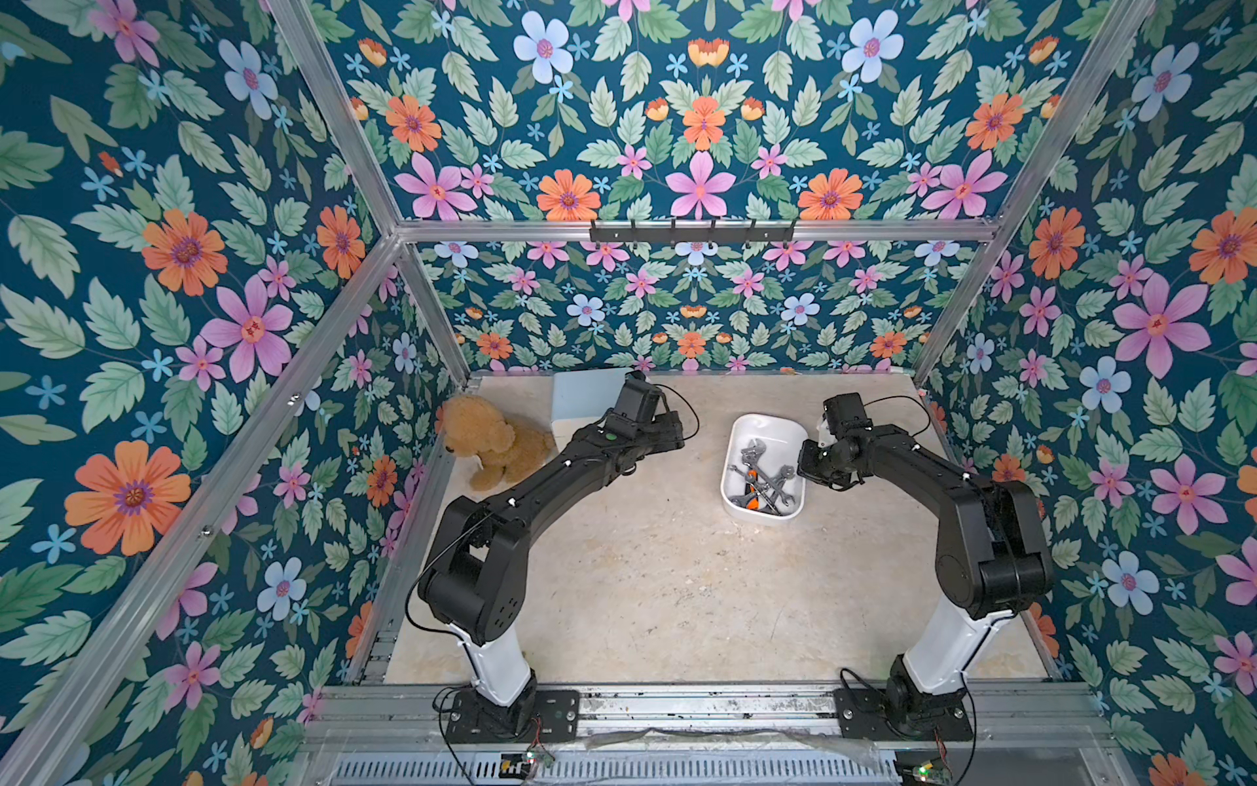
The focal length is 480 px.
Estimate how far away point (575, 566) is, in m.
0.918
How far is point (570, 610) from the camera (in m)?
0.865
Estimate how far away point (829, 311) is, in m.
1.135
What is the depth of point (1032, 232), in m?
0.895
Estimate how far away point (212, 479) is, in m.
0.577
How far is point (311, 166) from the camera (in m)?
0.762
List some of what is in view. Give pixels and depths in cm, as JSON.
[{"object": "brown teddy bear", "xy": [468, 425], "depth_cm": 89.7}, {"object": "black hook rail", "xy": [633, 235], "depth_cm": 94.8}, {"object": "aluminium front rail", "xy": [990, 734], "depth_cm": 73.3}]
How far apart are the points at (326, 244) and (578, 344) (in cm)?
54.2
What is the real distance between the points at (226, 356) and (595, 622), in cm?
66.9
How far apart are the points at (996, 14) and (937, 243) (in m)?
0.378
